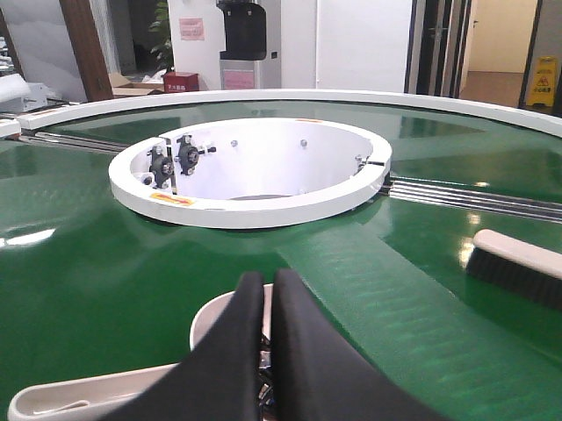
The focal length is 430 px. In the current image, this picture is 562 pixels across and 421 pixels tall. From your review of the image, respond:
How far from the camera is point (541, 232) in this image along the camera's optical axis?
658 mm

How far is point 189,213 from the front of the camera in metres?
0.676

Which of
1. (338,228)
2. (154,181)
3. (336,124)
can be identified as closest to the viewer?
(338,228)

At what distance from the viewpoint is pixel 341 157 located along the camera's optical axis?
111.6cm

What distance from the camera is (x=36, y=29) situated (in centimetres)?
188.1

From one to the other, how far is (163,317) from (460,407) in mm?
307

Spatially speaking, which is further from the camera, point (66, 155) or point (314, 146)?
point (314, 146)

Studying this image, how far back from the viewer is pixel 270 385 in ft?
1.207

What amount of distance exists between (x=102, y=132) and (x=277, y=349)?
51.05 inches

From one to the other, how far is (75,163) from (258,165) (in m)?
0.471

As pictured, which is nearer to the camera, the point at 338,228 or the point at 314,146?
the point at 338,228

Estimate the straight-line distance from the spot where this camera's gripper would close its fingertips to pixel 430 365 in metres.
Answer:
0.363

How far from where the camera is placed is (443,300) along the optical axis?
511 mm

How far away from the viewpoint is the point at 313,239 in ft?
2.121

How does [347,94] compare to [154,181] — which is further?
[347,94]

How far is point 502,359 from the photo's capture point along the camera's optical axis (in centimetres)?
42.3

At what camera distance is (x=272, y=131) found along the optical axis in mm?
1223

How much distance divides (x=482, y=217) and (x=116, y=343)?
1.915 ft

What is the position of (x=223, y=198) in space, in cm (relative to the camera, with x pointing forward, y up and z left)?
(121.1, -2.1, 12.5)

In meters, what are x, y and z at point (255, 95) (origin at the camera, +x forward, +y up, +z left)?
(1.751, 0.388, 0.050)

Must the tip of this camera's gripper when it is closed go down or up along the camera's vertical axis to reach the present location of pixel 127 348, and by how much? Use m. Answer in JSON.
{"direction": "down", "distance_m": 0.130}

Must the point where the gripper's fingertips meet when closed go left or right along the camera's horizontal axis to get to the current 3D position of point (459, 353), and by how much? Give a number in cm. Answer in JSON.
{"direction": "right", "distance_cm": 18.9}

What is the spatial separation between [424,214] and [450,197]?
102 mm

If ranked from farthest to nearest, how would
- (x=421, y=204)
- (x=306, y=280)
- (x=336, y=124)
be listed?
1. (x=336, y=124)
2. (x=421, y=204)
3. (x=306, y=280)

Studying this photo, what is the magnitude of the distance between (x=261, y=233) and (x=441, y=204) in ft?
1.082

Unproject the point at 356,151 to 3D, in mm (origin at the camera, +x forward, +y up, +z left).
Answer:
(1053, 97, -215)

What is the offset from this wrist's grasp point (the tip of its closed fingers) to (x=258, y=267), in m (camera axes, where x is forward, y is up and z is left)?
(0.463, -0.072, 0.013)
